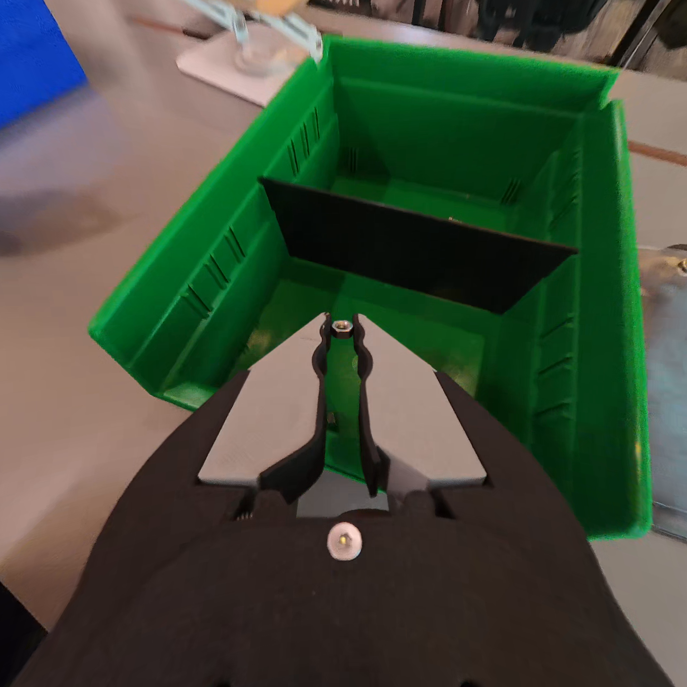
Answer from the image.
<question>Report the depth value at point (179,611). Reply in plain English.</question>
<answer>About 4.2 cm.</answer>
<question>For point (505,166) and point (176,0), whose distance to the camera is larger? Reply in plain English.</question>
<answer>Looks like point (176,0).</answer>
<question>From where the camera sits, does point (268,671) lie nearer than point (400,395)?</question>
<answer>Yes</answer>
